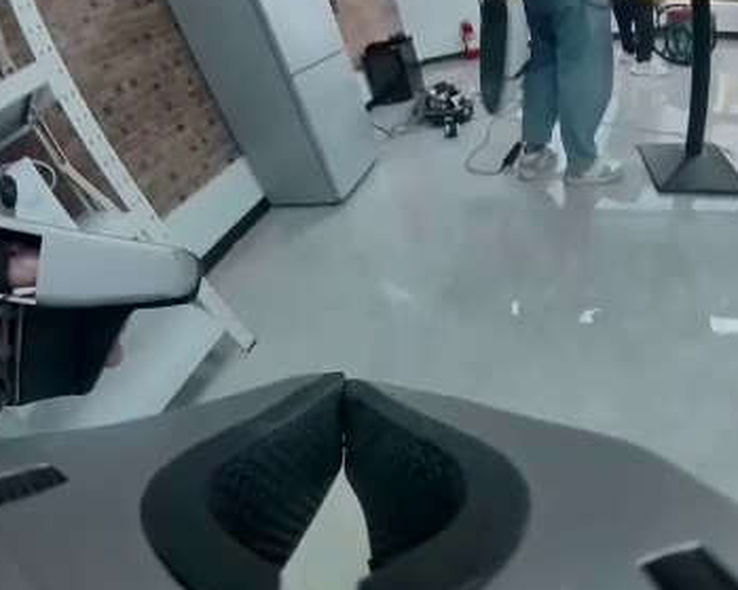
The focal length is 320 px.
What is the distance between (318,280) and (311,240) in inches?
11.28

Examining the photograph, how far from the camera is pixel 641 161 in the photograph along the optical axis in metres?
1.045

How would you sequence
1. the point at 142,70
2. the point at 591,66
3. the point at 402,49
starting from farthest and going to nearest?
the point at 402,49, the point at 142,70, the point at 591,66

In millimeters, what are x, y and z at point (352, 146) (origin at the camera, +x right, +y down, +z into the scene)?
(-83, -745, 1488)

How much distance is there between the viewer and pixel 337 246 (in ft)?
4.398

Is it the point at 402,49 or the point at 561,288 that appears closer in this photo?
the point at 561,288

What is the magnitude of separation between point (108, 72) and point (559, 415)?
1949 millimetres

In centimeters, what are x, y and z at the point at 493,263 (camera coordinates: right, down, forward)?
(40.9, -9.4, 101.3)

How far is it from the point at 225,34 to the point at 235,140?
0.629 metres

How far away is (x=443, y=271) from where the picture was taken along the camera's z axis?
1.066m

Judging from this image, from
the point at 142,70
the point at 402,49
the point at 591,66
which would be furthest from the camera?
the point at 402,49

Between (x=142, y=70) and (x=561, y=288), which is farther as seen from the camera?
(x=142, y=70)

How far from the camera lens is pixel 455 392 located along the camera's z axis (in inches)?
31.36

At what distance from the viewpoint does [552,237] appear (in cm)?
98.8

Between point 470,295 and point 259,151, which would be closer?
point 470,295

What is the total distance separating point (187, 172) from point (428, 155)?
1288mm

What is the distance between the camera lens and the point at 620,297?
0.774m

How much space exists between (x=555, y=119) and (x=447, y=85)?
1.142 metres

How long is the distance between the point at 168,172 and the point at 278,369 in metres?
1.069

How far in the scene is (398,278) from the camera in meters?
1.110

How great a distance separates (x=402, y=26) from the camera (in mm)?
2929

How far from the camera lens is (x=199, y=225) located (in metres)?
1.460

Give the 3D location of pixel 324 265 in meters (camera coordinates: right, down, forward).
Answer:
(-0.180, -0.117, 1.283)
